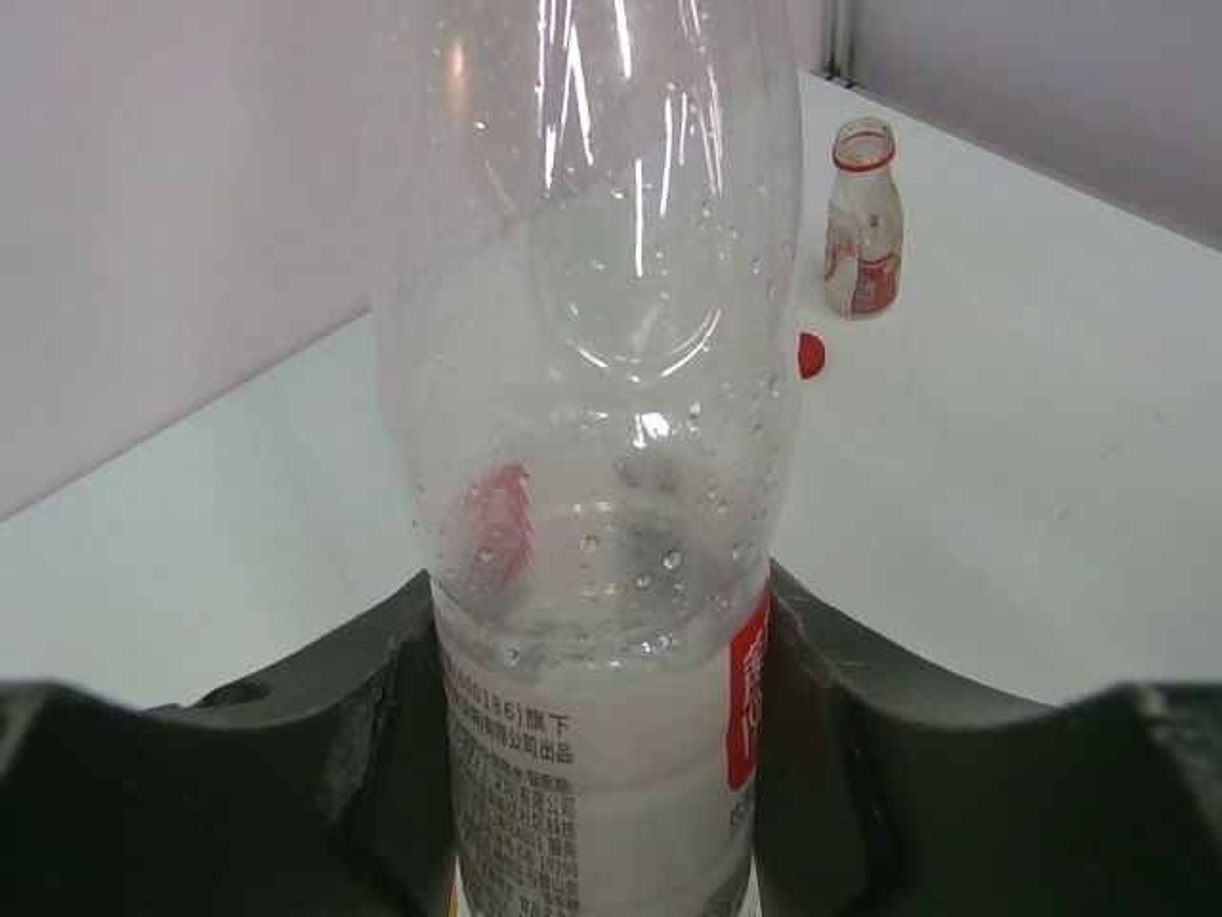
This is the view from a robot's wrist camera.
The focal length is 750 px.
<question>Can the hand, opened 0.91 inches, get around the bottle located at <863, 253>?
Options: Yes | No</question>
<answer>No</answer>
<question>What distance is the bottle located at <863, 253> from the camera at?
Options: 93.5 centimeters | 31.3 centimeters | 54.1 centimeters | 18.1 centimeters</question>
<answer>54.1 centimeters</answer>
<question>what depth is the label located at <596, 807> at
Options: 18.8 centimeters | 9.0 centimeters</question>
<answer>9.0 centimeters</answer>
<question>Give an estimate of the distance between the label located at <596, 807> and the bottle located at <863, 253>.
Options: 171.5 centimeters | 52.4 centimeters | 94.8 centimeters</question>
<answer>52.4 centimeters</answer>
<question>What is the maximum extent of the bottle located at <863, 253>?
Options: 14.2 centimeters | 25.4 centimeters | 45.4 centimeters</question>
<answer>14.2 centimeters</answer>
